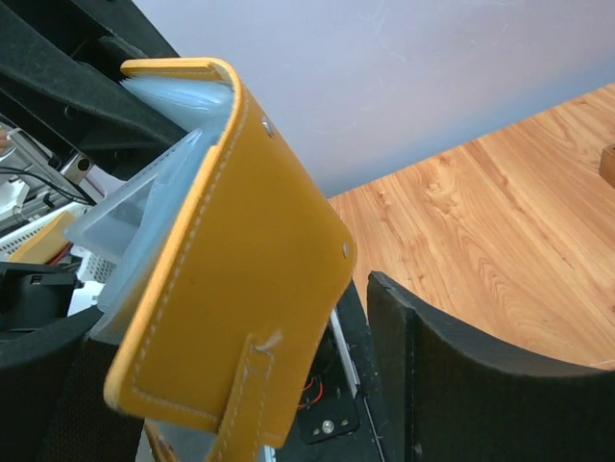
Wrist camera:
Question: From fingertips to the yellow cover seen at (251, 274), what's the distance? No need to be exact.
Answer: About 5 cm.

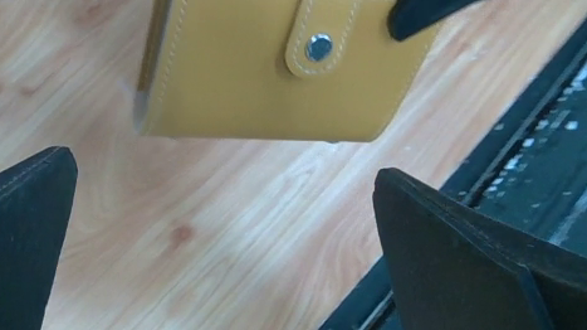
Question: From fingertips to the round metal stud seen at (319, 44), what's the distance? No need to be exact.
Answer: About 6 cm.

